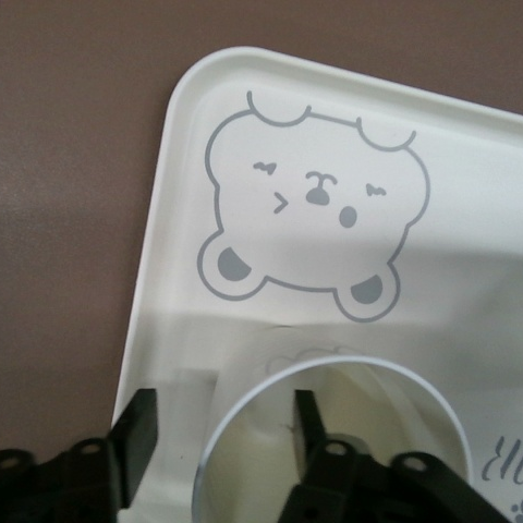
Operator: Along the approach direction, how far must the gripper still advance to reach the tray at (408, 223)? Use cm.
Robot: 3.7 centimetres from the fingertips.
Operator: What is the vertical displacement of the tray from the gripper axis in the gripper's frame? Use cm.
Robot: Looks like 7.9 centimetres up.
Operator: sideways move needed to align with the tray? Use cm.
Robot: 8.3 centimetres to the right, roughly.
